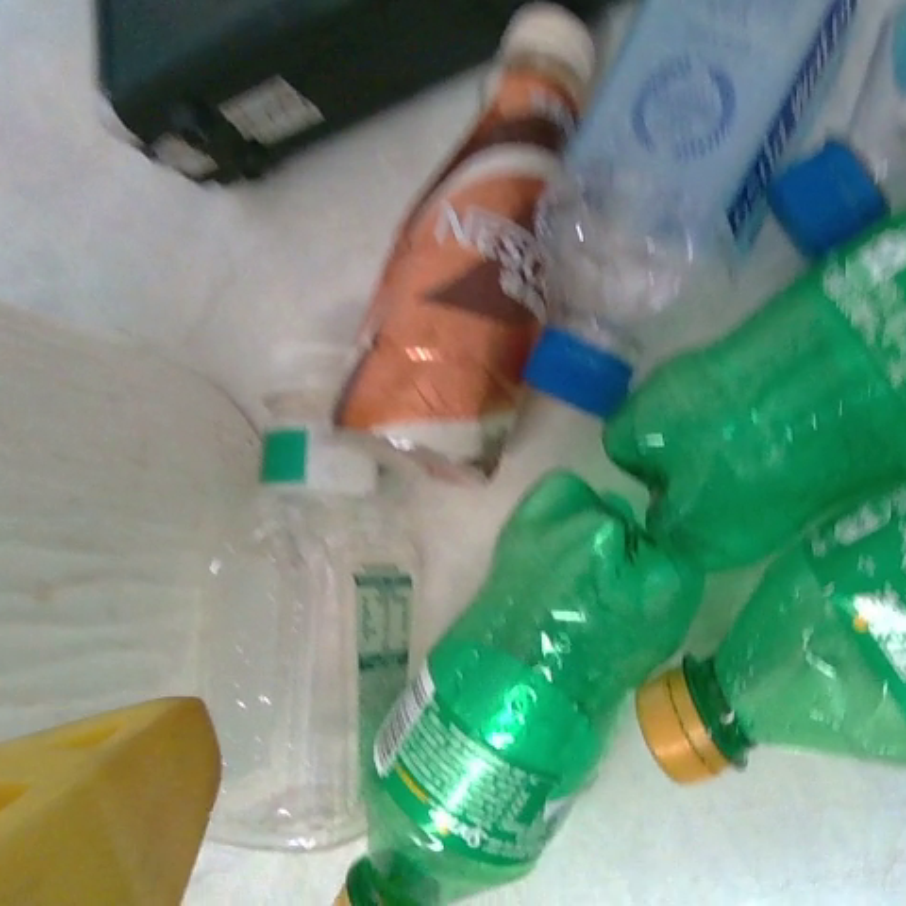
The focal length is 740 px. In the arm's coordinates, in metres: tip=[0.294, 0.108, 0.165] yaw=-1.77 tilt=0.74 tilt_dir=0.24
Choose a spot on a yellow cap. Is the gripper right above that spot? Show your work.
Yellow cap: at (678, 727)
Where the gripper would land: (722, 667)
Gap right in the image ≈ -0.012 m
Gap up in the image ≈ -0.015 m
Image right, in the arm's axes = (cos(yaw), sin(yaw)) = (cos(-1.77), sin(-1.77)) = (-0.198, -0.980)
Image up, in the arm's axes = (-sin(yaw), cos(yaw)) = (0.980, -0.198)
Move = gap right * image right + gap up * image up = -0.012 * (-0.198, -0.980) + (-0.015) * (0.980, -0.198) = (-0.012, 0.015) m
New position = tip + move = (0.294, 0.108) + (-0.012, 0.015) = (0.282, 0.123) m
Length of the move = sqrt((-0.012)^2 + 0.015^2) = 0.019 m
Lined up (within 0.02 m)? 0.019 < 0.02, so yes
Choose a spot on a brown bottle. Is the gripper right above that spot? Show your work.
Brown bottle: at (444, 301)
Where the gripper would land: (722, 667)
Gap right in the image ≈ -0.073 m
Gap up in the image ≈ 0.105 m
Image right, in the arm's axes = (cos(yaw), sin(yaw)) = (cos(-1.77), sin(-1.77)) = (-0.198, -0.980)
Image up, in the arm's axes = (-sin(yaw), cos(yaw)) = (0.980, -0.198)
Move = gap right * image right + gap up * image up = -0.073 * (-0.198, -0.980) + 0.105 * (0.980, -0.198) = (0.117, 0.051) m
New position = tip + move = (0.294, 0.108) + (0.117, 0.051) = (0.411, 0.159) m
Length of the move = sqrt(0.117^2 + 0.051^2) = 0.128 m
Lined up (within 0.02 m)? 0.128 >= 0.02, so no
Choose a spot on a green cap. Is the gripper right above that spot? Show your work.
Green cap: at (287, 457)
Where the gripper would land: (722, 667)
Gap right in the image ≈ -0.141 m
Gap up in the image ≈ 0.065 m
Image right, in the arm's axes = (cos(yaw), sin(yaw)) = (cos(-1.77), sin(-1.77)) = (-0.198, -0.980)
Image up, in the arm's axes = (-sin(yaw), cos(yaw)) = (0.980, -0.198)
Move = gap right * image right + gap up * image up = -0.141 * (-0.198, -0.980) + 0.065 * (0.980, -0.198) = (0.092, 0.125) m
New position = tip + move = (0.294, 0.108) + (0.092, 0.125) = (0.386, 0.233) m
Length of the move = sqrt(0.092^2 + 0.125^2) = 0.155 m
Lined up (within 0.02 m)? 0.155 >= 0.02, so no
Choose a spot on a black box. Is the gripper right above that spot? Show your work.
Black box: at (248, 74)
Where the gripper would land: (722, 667)
Gap right in the image ≈ -0.158 m
Gap up in the image ≈ 0.208 m
Image right, in the arm's axes = (cos(yaw), sin(yaw)) = (cos(-1.77), sin(-1.77)) = (-0.198, -0.980)
Image up, in the arm's axes = (-sin(yaw), cos(yaw)) = (0.980, -0.198)
Move = gap right * image right + gap up * image up = -0.158 * (-0.198, -0.980) + 0.208 * (0.980, -0.198) = (0.235, 0.114) m
New position = tip + move = (0.294, 0.108) + (0.235, 0.114) = (0.529, 0.222) m
Length of the move = sqrt(0.235^2 + 0.114^2) = 0.261 m
Lined up (within 0.02 m)? 0.261 >= 0.02, so no
